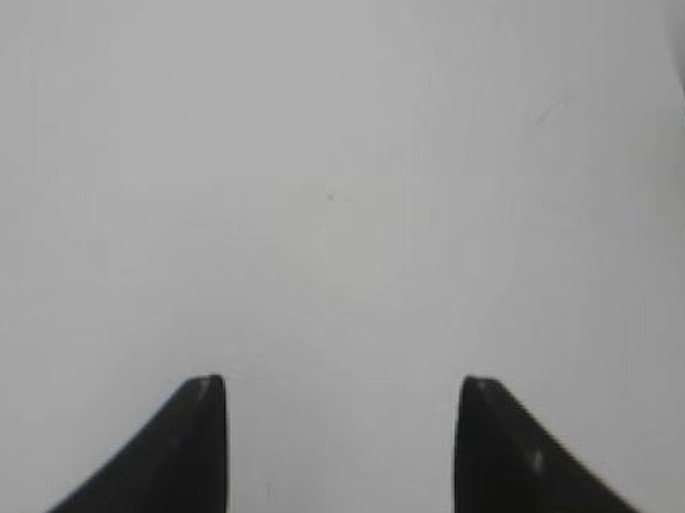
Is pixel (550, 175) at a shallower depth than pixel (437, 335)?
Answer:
nope
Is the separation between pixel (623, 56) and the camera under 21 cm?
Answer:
nope
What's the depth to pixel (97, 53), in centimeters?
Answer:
roughly 49 cm
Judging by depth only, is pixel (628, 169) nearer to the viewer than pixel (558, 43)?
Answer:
yep
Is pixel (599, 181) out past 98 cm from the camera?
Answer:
nope
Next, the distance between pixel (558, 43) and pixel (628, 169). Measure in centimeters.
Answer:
roughly 13 cm
